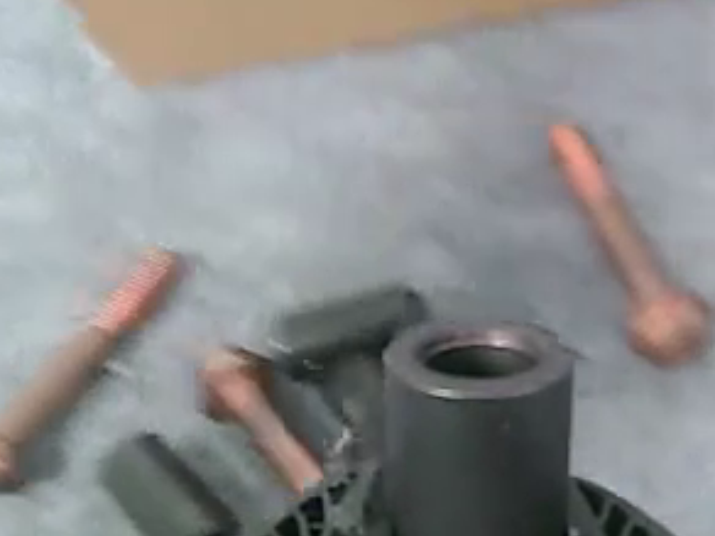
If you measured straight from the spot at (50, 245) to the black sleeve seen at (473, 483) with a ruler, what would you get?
10 inches

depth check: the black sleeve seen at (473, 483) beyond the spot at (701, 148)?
no

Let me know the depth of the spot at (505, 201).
11 inches

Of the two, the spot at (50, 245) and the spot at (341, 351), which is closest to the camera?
the spot at (341, 351)

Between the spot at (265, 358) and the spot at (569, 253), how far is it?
3 inches

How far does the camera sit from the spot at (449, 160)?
12 inches

